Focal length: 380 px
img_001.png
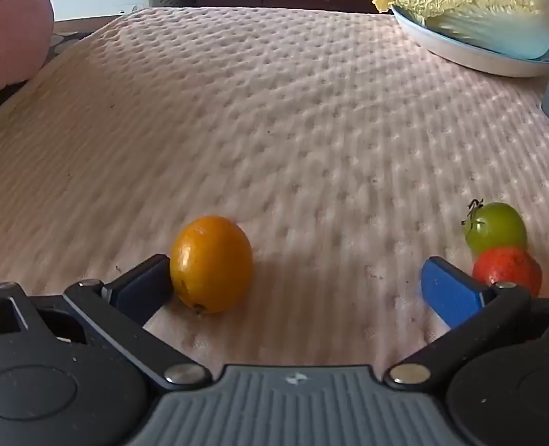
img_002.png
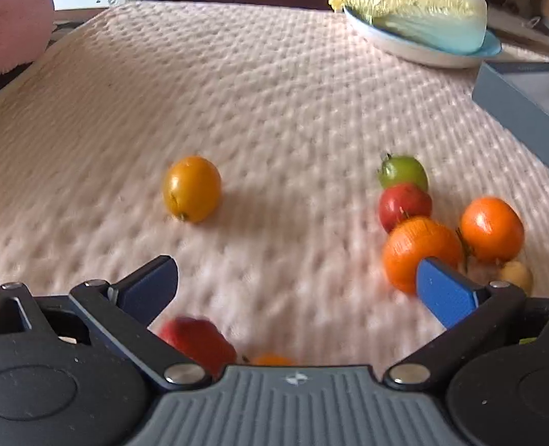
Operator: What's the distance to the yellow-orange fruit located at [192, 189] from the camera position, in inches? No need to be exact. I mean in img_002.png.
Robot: 8 inches
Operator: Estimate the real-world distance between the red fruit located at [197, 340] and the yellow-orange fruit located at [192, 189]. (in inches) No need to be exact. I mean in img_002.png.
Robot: 3 inches
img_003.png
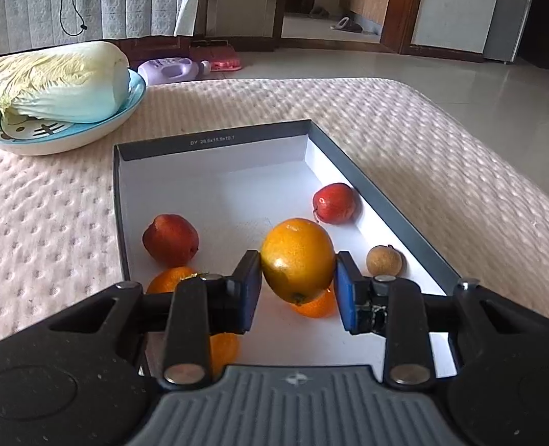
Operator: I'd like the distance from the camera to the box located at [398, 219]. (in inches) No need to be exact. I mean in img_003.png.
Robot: 10 inches
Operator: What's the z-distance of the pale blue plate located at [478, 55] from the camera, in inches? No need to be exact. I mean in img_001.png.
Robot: 11 inches
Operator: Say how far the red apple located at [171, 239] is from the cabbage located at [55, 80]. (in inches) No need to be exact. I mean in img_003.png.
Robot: 9 inches
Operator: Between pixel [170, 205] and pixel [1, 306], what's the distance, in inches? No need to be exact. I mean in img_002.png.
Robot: 5 inches
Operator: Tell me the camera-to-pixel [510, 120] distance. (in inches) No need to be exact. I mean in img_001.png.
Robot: 9 inches
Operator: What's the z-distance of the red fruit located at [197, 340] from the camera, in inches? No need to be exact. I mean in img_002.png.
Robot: 5 inches
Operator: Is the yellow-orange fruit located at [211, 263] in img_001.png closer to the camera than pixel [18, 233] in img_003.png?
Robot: Yes
